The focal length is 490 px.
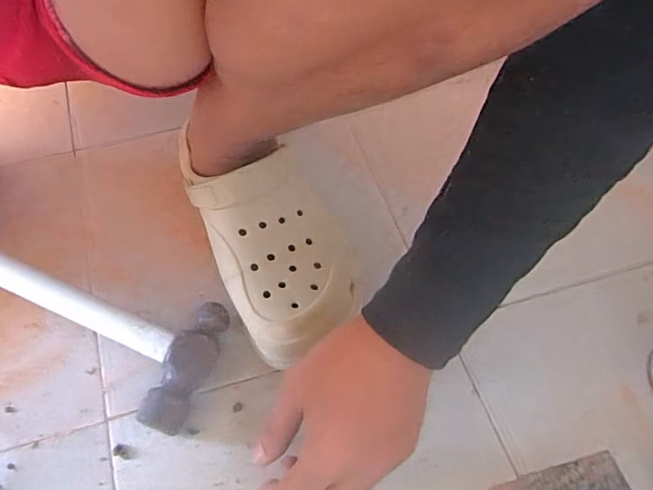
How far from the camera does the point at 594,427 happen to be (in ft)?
1.232

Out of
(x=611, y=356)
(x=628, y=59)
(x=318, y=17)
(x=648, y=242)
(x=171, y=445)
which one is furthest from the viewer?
(x=648, y=242)

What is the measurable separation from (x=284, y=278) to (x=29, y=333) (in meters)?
0.230

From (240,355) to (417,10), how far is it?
0.295m

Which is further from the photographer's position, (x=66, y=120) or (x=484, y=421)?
(x=66, y=120)

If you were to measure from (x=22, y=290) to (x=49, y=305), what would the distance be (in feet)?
0.078

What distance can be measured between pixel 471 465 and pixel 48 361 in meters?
0.349

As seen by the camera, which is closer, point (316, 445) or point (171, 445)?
point (316, 445)

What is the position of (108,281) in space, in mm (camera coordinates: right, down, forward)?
(-198, 33, 426)

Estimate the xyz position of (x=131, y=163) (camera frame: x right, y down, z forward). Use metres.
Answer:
(-0.206, -0.086, 0.505)

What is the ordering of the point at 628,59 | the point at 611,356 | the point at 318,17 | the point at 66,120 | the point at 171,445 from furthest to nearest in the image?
the point at 66,120 > the point at 611,356 > the point at 171,445 > the point at 628,59 > the point at 318,17

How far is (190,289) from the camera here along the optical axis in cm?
42.3

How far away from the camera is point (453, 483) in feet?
1.159

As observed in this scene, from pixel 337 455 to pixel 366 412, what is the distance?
2.9 centimetres

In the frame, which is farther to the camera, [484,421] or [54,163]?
[54,163]

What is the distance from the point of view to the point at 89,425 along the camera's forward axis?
1.187 ft

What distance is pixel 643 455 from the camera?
1.176 feet

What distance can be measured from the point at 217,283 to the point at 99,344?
11.3 cm

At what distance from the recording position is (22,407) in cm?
36.5

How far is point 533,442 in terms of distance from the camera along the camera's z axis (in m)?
0.370

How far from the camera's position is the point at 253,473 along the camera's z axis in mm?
348

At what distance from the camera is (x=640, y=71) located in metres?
0.263

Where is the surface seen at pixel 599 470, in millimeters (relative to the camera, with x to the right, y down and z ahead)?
(197, 165, 361)
